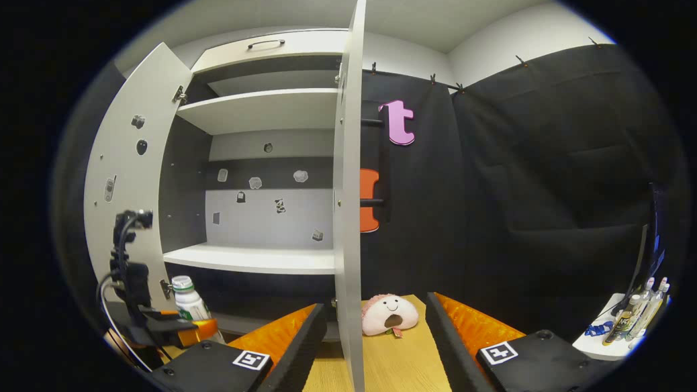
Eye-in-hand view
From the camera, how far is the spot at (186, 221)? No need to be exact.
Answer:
approximately 23 inches
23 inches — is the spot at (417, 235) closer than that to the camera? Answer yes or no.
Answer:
no
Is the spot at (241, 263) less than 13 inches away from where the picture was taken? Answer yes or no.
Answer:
no
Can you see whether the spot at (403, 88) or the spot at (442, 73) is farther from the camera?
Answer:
the spot at (442, 73)
